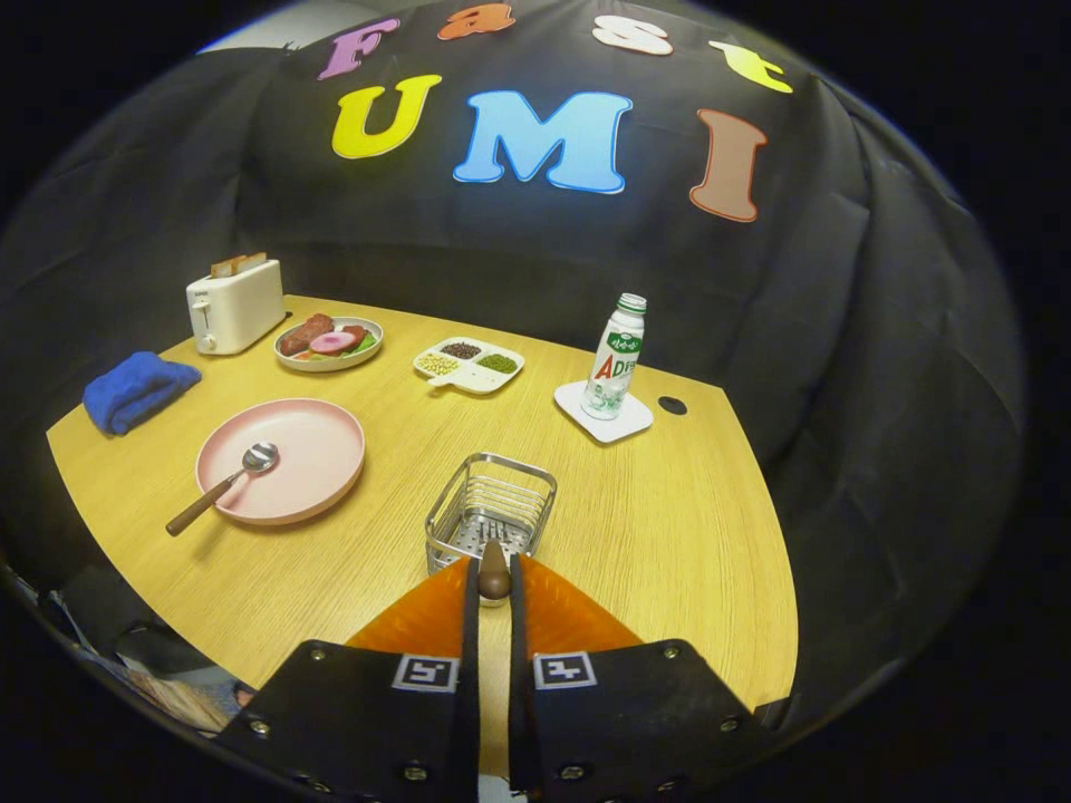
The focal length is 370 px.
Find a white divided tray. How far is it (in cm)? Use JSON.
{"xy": [468, 363], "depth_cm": 59.0}
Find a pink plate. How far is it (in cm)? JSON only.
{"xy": [321, 446], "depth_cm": 39.7}
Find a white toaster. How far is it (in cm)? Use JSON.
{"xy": [234, 305], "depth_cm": 50.6}
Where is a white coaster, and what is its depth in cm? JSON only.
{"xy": [602, 413], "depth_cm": 49.6}
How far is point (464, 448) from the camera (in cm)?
43.6
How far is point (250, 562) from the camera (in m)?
0.25
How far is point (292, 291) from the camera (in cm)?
89.6
